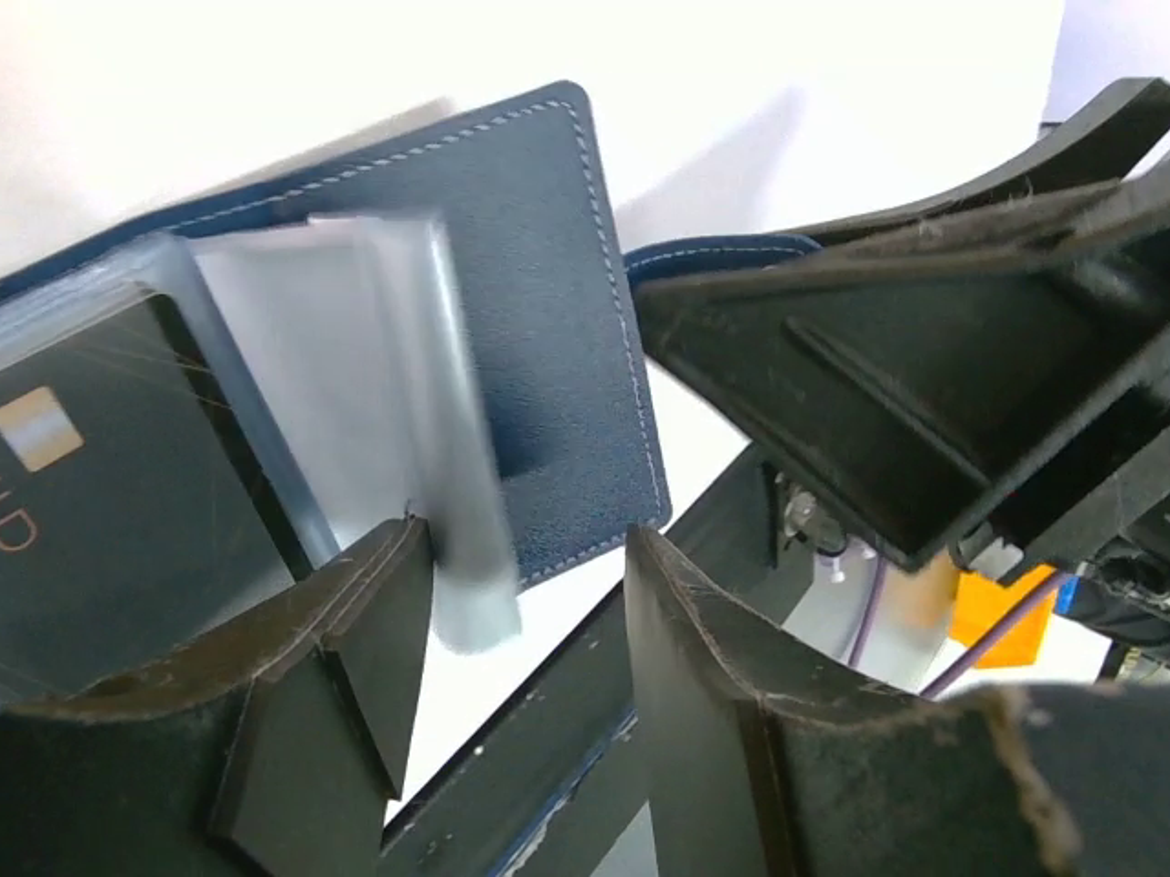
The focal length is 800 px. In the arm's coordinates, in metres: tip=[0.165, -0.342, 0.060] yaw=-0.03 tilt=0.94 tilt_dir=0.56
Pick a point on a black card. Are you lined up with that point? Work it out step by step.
Black card: at (57, 512)
Spot straight below the gripper: (515, 531)
Offset right in the picture ≈ -0.063 m
Offset up in the picture ≈ 0.014 m
Picture right, in the arm's axes = (cos(yaw), sin(yaw)) = (cos(-0.03), sin(-0.03)) = (1.000, -0.030)
Picture up, in the arm's axes = (-sin(yaw), cos(yaw)) = (0.030, 1.000)
Move = offset right × picture right + offset up × picture up = -0.063 × (1.000, -0.030) + 0.014 × (0.030, 1.000) = (-0.063, 0.016) m
New position = tip + move = (0.165, -0.342) + (-0.063, 0.016) = (0.102, -0.326) m
Distance to move = √((-0.063)² + 0.016²) = 0.065 m
Lined up (within 0.02 m)? 0.065 ≥ 0.02, so no
